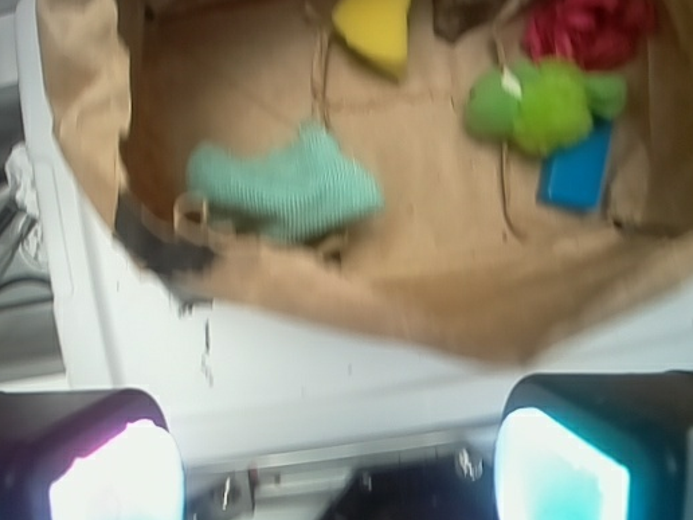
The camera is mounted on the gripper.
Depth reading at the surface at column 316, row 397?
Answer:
24.8 centimetres
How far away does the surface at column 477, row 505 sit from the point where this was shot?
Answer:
22.9 centimetres
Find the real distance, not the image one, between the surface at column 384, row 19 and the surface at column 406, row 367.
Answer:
18.6 centimetres
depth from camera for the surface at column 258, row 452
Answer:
24.6 centimetres
